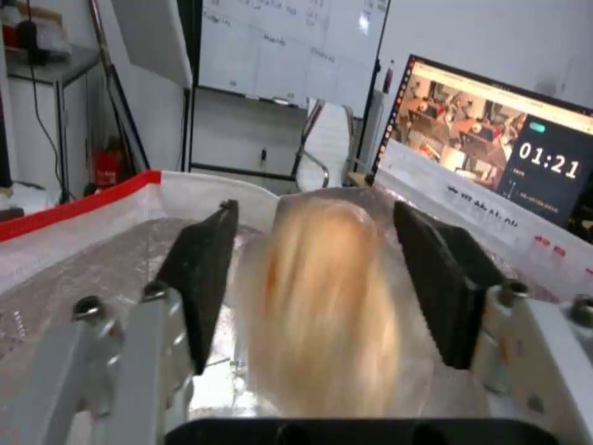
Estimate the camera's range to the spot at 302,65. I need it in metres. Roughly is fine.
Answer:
2.7 meters
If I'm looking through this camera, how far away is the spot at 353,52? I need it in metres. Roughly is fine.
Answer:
2.9 meters
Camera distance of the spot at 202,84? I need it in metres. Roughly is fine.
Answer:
2.4 meters
